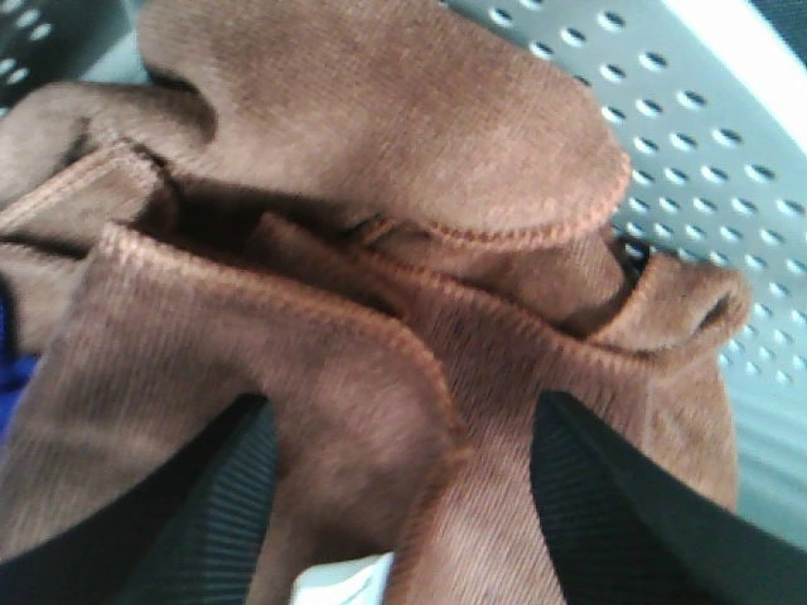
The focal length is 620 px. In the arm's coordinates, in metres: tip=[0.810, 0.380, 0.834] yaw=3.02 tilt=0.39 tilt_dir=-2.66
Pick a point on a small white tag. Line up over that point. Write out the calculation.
Small white tag: pixel (342, 584)
Spot straight below the gripper: (397, 434)
Offset right in the picture ~ -0.013 m
Offset up in the picture ~ -0.026 m
Picture right, in the arm's axes = (cos(yaw), sin(yaw)) = (cos(3.02), sin(3.02)) = (-0.993, 0.121)
Picture up, in the arm's axes = (-sin(yaw), cos(yaw)) = (-0.121, -0.993)
Move = offset right * picture right + offset up * picture up = -0.013 * (-0.993, 0.121) + (-0.026) * (-0.121, -0.993) = (0.016, 0.024) m
Target = tip + move = (0.810, 0.380) + (0.016, 0.024) = (0.826, 0.404) m
Length of the move = sqrt(0.016**2 + 0.024**2) = 0.029 m
Lined up already (within 0.02 m)? 0.029 >= 0.02, so no
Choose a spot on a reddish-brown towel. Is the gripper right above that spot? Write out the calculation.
Reddish-brown towel: pixel (380, 252)
Spot straight below the gripper: (397, 434)
Offset right in the picture ~ 0.005 m, after correcting for the viewing angle (in raw pixels, the point is left of the landing spot)
Offset up in the picture ~ 0.032 m
Picture right, in the arm's axes = (cos(yaw), sin(yaw)) = (cos(3.02), sin(3.02)) = (-0.993, 0.121)
Picture up, in the arm's axes = (-sin(yaw), cos(yaw)) = (-0.121, -0.993)
Move = offset right * picture right + offset up * picture up = 0.005 * (-0.993, 0.121) + 0.032 * (-0.121, -0.993) = (-0.009, -0.031) m
Target = tip + move = (0.810, 0.380) + (-0.009, -0.031) = (0.801, 0.349) m
Length of the move = sqrt((-0.009)**2 + (-0.031)**2) = 0.032 m
Lined up (within 0.02 m)? 0.032 >= 0.02, so no
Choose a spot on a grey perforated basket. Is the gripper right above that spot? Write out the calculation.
Grey perforated basket: pixel (706, 189)
Spot straight below the gripper: (397, 434)
Offset right in the picture ~ 0.064 m
Offset up in the picture ~ 0.048 m
Picture right, in the arm's axes = (cos(yaw), sin(yaw)) = (cos(3.02), sin(3.02)) = (-0.993, 0.121)
Picture up, in the arm's axes = (-sin(yaw), cos(yaw)) = (-0.121, -0.993)
Move = offset right * picture right + offset up * picture up = 0.064 * (-0.993, 0.121) + 0.048 * (-0.121, -0.993) = (-0.069, -0.040) m
Target = tip + move = (0.810, 0.380) + (-0.069, -0.040) = (0.741, 0.340) m
Length of the move = sqrt((-0.069)**2 + (-0.040)**2) = 0.080 m
Lined up (within 0.02 m)? 0.080 >= 0.02, so no
